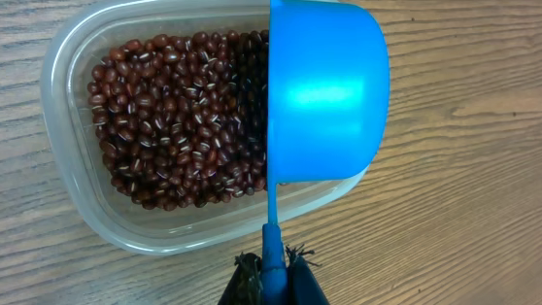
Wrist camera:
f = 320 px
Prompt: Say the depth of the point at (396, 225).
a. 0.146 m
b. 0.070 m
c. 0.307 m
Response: c. 0.307 m

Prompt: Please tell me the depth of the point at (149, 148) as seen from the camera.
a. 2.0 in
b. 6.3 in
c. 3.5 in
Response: b. 6.3 in

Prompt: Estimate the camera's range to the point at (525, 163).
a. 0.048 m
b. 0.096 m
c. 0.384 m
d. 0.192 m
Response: c. 0.384 m

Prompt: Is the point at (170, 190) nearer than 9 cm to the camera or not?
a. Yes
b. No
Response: b. No

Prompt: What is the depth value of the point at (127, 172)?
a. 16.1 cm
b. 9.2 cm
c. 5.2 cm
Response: a. 16.1 cm

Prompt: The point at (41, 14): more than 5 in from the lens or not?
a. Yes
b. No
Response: a. Yes

